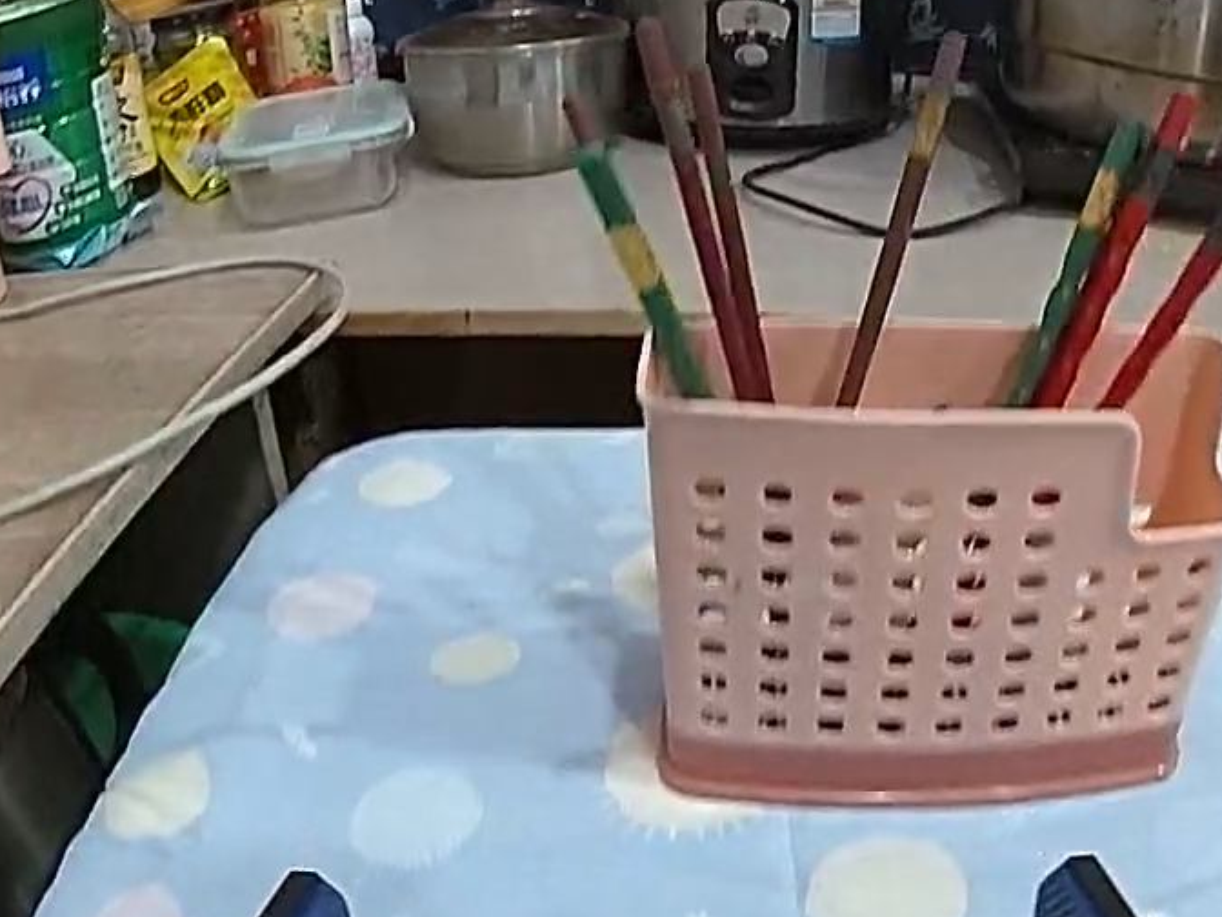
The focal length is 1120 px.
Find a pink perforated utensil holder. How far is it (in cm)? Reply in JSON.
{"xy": [930, 597], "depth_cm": 32.4}
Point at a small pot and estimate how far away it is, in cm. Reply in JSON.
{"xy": [495, 71], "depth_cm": 78.0}
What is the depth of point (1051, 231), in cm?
74.3
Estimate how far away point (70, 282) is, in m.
0.638
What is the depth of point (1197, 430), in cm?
34.9
